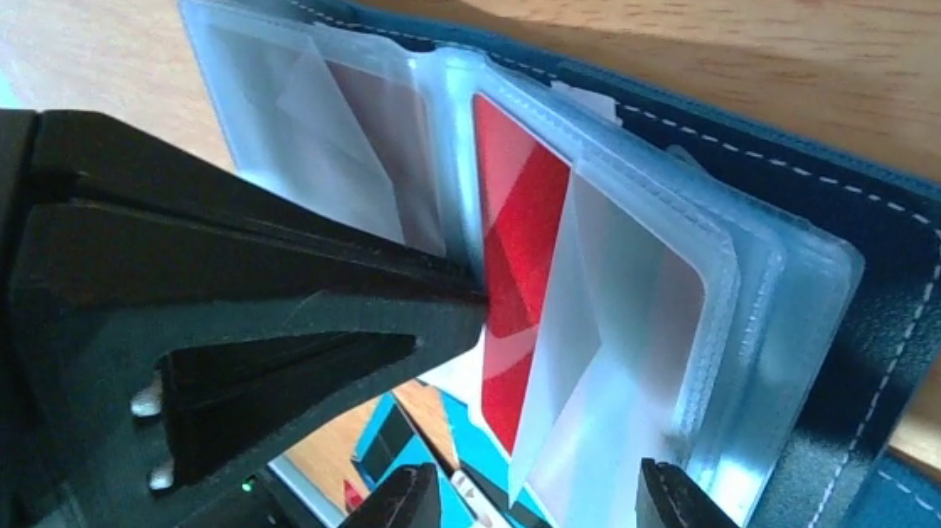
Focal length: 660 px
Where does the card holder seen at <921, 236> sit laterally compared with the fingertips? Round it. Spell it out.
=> right four centimetres
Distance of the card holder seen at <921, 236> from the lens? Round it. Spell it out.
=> seven centimetres
